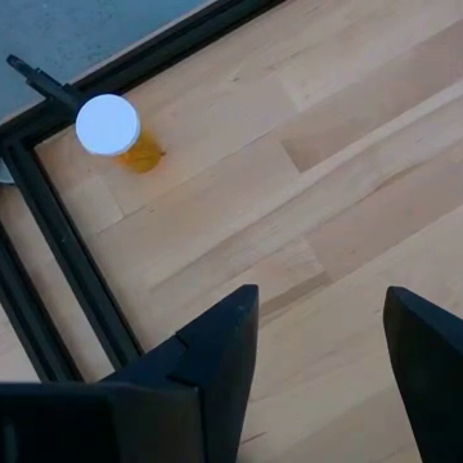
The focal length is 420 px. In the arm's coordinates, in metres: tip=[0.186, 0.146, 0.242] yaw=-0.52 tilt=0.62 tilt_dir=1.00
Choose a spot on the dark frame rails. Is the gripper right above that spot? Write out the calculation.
Dark frame rails: at (63, 245)
Spot straight below the gripper: (290, 339)
Offset right in the image ≈ -0.184 m
Offset up in the image ≈ 0.074 m
Image right, in the arm's axes = (cos(yaw), sin(yaw)) = (cos(-0.52), sin(-0.52)) = (0.868, -0.497)
Image up, in the arm's axes = (-sin(yaw), cos(yaw)) = (0.497, 0.868)
Move = offset right * image right + offset up * image up = -0.184 * (0.868, -0.497) + 0.074 * (0.497, 0.868) = (-0.123, 0.156) m
New position = tip + move = (0.186, 0.146) + (-0.123, 0.156) = (0.063, 0.302) m
Distance to move = sqrt((-0.123)^2 + 0.156^2) = 0.199 m
Lined up (within 0.02 m)? 0.199 >= 0.02, so no
